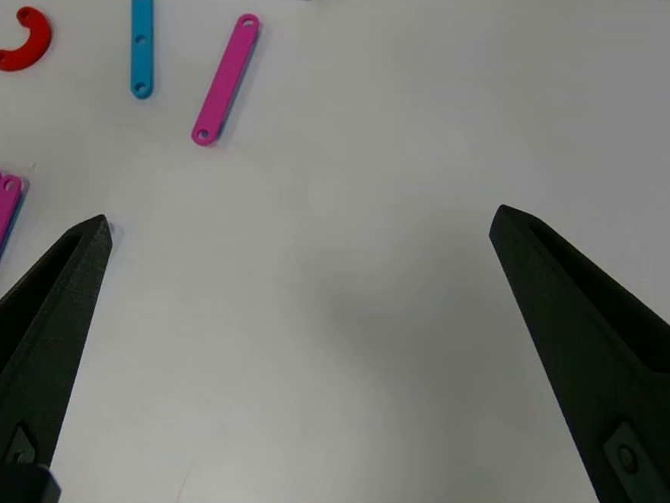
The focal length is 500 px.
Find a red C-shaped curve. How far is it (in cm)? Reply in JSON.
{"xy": [11, 59], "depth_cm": 45.7}
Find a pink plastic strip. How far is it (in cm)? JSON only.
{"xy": [234, 62], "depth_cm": 41.7}
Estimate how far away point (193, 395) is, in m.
0.35
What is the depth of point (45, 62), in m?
0.46
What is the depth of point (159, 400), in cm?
35.6
